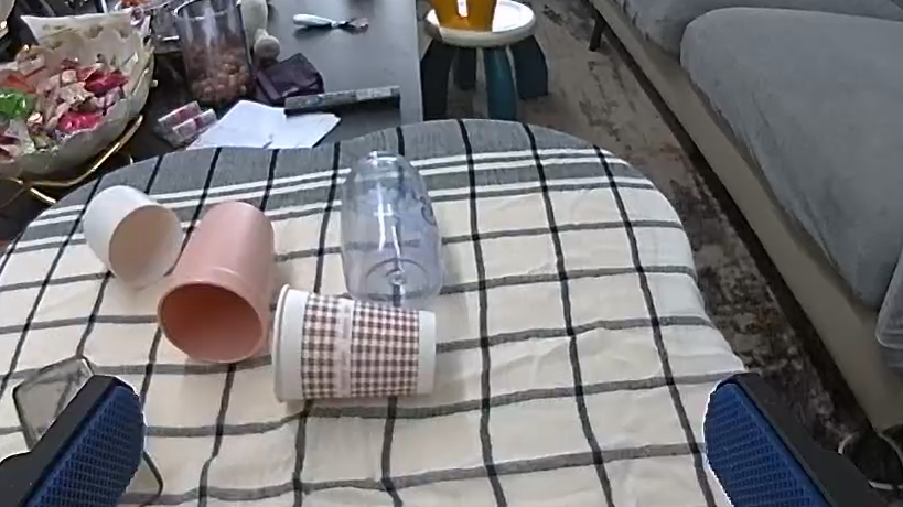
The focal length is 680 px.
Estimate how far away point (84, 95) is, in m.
0.785
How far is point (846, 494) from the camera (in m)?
0.069
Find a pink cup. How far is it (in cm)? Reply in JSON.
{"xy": [218, 294], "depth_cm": 44.0}
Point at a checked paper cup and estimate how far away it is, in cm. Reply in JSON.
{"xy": [353, 347], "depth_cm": 38.0}
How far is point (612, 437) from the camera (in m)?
0.374
